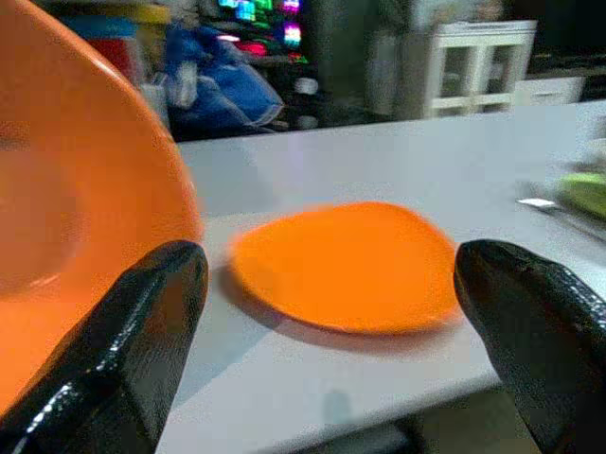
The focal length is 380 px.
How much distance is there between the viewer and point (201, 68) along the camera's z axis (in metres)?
0.894

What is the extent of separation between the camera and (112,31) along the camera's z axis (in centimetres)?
77.9

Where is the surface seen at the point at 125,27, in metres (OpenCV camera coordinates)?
(-0.367, -0.405, 0.794)

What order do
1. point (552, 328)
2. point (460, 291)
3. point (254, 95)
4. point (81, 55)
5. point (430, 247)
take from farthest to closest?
point (254, 95)
point (430, 247)
point (81, 55)
point (460, 291)
point (552, 328)

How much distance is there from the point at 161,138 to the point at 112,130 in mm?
27

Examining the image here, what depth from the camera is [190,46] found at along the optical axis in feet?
2.812

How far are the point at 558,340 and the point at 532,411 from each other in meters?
0.019

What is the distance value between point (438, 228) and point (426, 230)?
35mm

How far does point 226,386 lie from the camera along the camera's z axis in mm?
245

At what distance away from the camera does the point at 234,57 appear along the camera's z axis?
3.039ft

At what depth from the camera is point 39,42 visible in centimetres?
17.4

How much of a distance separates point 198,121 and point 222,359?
73.9cm

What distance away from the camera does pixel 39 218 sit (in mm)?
204

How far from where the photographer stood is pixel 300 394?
9.39 inches

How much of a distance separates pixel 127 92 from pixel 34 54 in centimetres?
4.3

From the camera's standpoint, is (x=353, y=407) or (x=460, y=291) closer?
(x=460, y=291)

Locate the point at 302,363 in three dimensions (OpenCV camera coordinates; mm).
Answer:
(0, 95, 260)

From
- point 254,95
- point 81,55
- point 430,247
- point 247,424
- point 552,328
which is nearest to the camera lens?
point 552,328

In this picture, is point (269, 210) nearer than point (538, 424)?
No

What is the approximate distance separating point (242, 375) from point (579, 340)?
0.737 ft

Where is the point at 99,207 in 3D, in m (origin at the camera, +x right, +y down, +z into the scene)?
(-0.110, -0.009, 0.208)

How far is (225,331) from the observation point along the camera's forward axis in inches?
11.41

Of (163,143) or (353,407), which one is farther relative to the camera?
(353,407)
